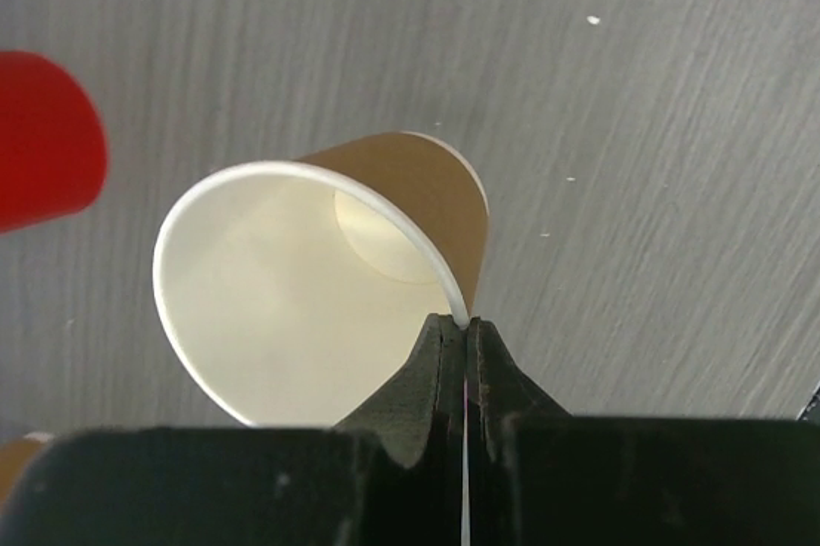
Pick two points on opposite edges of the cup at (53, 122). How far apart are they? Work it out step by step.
Real size ~ 9.3 cm
Edges: (53, 64), (53, 217)
Size in the image = 217 - 64 = 153 px
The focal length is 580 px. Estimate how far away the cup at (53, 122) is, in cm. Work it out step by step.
Distance from the camera = focal length * real size / size in the image = 580 * 9.3 / 153 = 35.3 cm
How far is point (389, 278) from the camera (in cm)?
22.2
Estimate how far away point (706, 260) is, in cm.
31.5
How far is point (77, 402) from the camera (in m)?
0.447
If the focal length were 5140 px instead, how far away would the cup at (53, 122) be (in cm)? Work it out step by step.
Distance from the camera = focal length * real size / size in the image = 5140 * 9.3 / 153 = 312.4 cm
